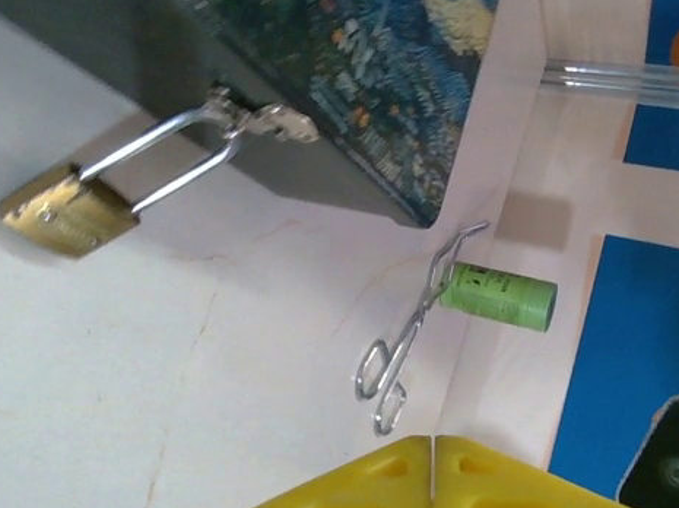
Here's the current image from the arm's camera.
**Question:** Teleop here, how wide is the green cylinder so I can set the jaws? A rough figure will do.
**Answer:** Around 5 cm

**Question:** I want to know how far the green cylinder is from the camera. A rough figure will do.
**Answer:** Around 55 cm

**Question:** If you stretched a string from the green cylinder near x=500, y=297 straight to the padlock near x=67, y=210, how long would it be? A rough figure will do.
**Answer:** Around 42 cm

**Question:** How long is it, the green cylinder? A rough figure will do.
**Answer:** Around 11 cm

